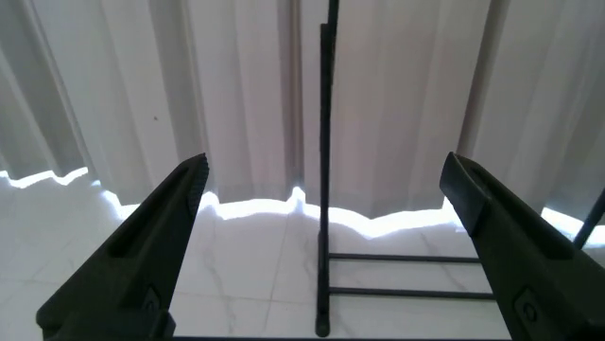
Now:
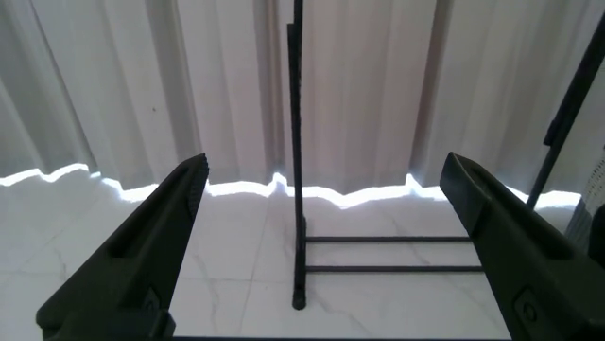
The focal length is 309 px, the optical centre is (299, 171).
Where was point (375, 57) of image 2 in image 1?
[409, 60]
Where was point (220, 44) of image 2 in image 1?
[241, 44]
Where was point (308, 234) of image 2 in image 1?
[331, 251]
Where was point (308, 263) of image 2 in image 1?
[332, 284]
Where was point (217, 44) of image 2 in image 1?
[238, 45]
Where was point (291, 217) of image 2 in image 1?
[313, 233]
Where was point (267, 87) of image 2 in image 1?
[289, 91]
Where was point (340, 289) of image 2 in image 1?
[367, 315]
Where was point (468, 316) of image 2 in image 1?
out of view
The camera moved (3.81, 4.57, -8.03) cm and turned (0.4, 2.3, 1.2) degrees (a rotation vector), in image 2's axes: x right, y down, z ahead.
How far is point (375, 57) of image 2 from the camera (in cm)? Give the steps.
Same point in image 1: (409, 60)
Lens distortion: small
Without the rotation = (409, 60) rotated by (-0.4, -2.3, -1.2) degrees = (393, 62)
Disparity in x = 393 - 375 = 18 px
Pixels from centre = 393 - 299 = 94 px
Depth = (focal length × move right - pixels from centre × move ahead) / disparity = (309 × 3.81 - 94 × (-8.03)) / 18 = (1177.29 - (-754.82)) / 18 = 1932.11 / 18 = 107.3 cm
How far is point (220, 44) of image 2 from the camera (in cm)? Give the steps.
Same point in image 1: (241, 44)
Lens distortion: small
Without the rotation = (241, 44) rotated by (-0.4, -2.3, -1.2) degrees = (226, 47)
Disparity in x = 226 - 220 = 6 px, too small to triangulate
Estimated depth ≈ 109.9 cm
